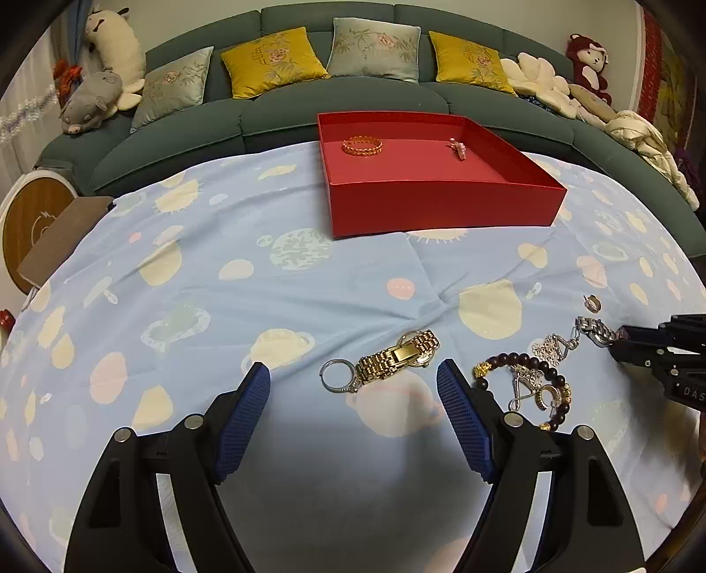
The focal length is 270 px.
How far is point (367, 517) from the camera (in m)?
0.098
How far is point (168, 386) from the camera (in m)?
0.126
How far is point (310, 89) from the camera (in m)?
0.760
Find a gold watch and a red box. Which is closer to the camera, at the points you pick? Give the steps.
Gold watch: pixel (397, 353), depth ≈ 14.8 cm
Red box: pixel (441, 203), depth ≈ 20.2 cm
Compare the depths: 14.8 < 20.2
Closer: gold watch
